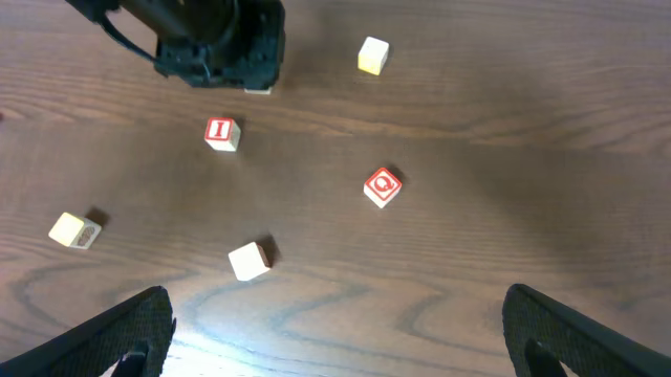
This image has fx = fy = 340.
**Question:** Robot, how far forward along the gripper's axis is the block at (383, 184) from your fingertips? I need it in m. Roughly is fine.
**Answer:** 0.27 m

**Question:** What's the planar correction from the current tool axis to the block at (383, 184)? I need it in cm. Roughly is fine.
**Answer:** right by 5 cm and down by 8 cm

